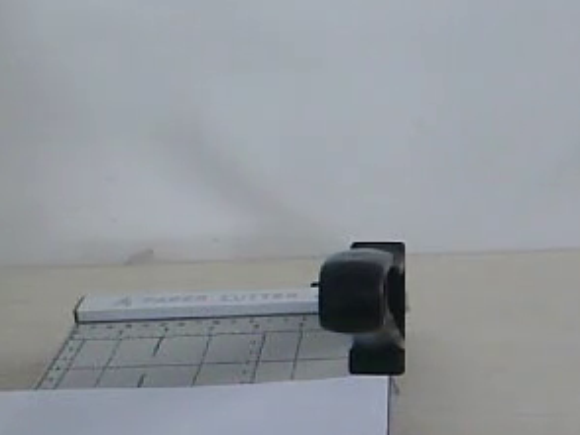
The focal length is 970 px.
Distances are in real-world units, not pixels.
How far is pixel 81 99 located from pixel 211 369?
0.259m

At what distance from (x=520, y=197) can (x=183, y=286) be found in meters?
0.243

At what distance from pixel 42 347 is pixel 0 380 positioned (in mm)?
38

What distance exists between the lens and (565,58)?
2.035 feet

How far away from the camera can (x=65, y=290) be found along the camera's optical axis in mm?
702

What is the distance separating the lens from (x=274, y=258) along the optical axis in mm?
713

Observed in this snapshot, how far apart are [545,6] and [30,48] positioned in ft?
1.118

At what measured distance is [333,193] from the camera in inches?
26.99

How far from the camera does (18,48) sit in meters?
0.677

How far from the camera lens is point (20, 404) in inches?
19.46

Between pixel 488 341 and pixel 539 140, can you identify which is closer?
pixel 488 341

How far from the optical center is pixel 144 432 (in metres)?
0.459

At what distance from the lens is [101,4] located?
655 millimetres

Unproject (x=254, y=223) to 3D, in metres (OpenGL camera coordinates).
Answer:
(-0.025, -0.004, -0.704)

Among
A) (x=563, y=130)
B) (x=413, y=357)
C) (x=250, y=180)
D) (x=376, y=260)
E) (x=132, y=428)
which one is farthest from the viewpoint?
(x=250, y=180)

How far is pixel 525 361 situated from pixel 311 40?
0.252 m

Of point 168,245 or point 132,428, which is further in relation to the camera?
point 168,245

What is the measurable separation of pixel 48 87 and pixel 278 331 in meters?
0.265

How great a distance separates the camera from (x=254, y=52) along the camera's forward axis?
0.652 meters

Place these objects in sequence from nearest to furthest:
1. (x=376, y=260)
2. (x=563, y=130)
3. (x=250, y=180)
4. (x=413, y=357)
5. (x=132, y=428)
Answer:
(x=376, y=260) → (x=132, y=428) → (x=413, y=357) → (x=563, y=130) → (x=250, y=180)

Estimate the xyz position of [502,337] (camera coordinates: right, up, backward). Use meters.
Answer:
(0.128, -0.073, -0.575)

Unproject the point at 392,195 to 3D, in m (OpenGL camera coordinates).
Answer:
(0.072, 0.015, -0.679)

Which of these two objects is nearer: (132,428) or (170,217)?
(132,428)
